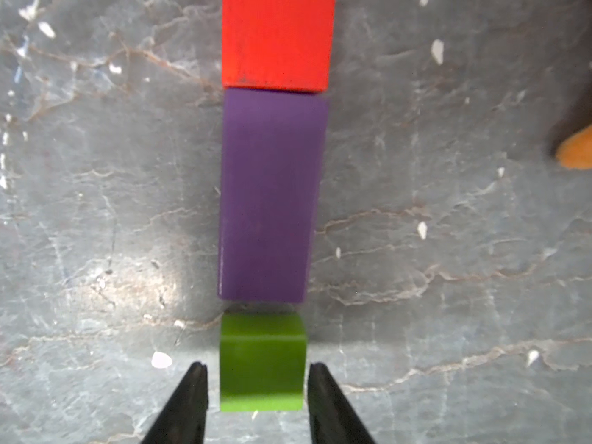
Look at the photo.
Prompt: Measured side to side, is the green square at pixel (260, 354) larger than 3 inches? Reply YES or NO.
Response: NO

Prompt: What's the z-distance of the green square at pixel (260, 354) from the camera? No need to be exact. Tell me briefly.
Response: Depth: 4 inches.

